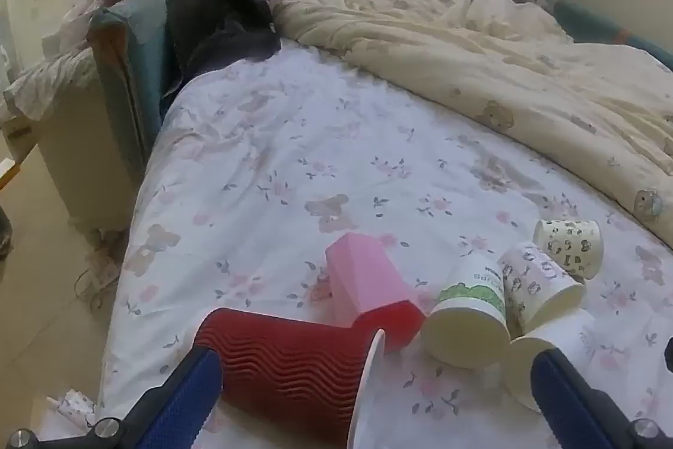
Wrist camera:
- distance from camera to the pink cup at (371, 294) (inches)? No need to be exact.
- 10in.
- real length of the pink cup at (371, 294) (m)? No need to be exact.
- 0.11m.
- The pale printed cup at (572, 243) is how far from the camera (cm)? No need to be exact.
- 35cm.
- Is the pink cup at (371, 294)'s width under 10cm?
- Yes.
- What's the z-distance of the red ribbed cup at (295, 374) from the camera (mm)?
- 201mm.
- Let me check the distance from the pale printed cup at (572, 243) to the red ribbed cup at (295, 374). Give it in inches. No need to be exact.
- 12in.
